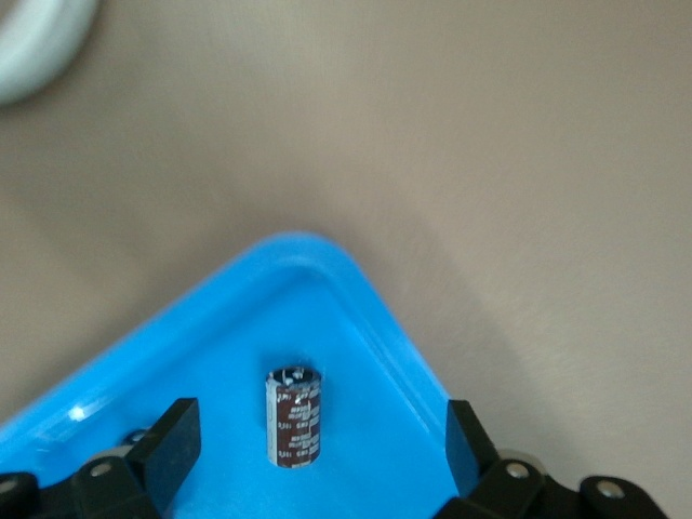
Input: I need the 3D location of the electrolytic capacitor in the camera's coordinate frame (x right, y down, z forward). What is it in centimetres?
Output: [-2.9, 6.6, 22.3]
